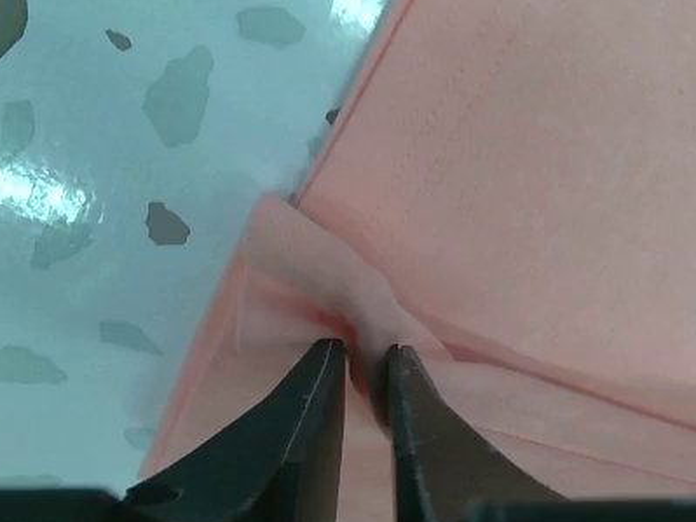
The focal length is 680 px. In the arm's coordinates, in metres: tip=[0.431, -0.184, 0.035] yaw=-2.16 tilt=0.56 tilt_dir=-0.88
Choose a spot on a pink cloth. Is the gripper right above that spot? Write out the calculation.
Pink cloth: at (632, 175)
Going straight down, the gripper lands at: (356, 328)
Gap right in the picture ≈ 0.070 m
Gap up in the picture ≈ 0.034 m
Picture right, in the arm's axes = (cos(yaw), sin(yaw)) = (cos(-2.16), sin(-2.16)) = (-0.556, -0.831)
Picture up, in the arm's axes = (-sin(yaw), cos(yaw)) = (0.831, -0.556)
Move = gap right × picture right + gap up × picture up = 0.070 × (-0.556, -0.831) + 0.034 × (0.831, -0.556) = (-0.011, -0.077) m
New position = tip + move = (0.431, -0.184) + (-0.011, -0.077) = (0.420, -0.261) m
Distance to move = √((-0.011)² + (-0.077)²) = 0.078 m
Lined up (within 0.02 m)? 0.078 ≥ 0.02, so no
